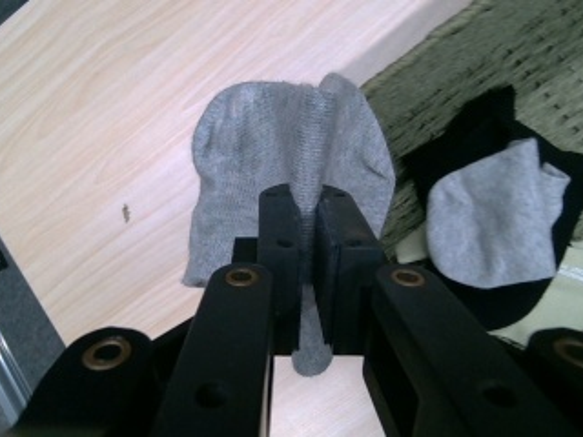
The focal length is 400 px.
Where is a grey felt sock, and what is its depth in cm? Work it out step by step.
Pixel: (496, 199)
Opposite edges: (427, 228), (561, 204)
Size in the image = √((561 − 427)² + (228 − 204)²) = 136 px
Physical size ≈ 8.6 cm
Distance from the camera = focal length × physical size ÷ size in the image = 400 × 8.6 ÷ 136 = 25.3 cm
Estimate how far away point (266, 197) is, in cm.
11.6
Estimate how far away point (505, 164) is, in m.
0.228
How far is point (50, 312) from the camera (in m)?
0.344
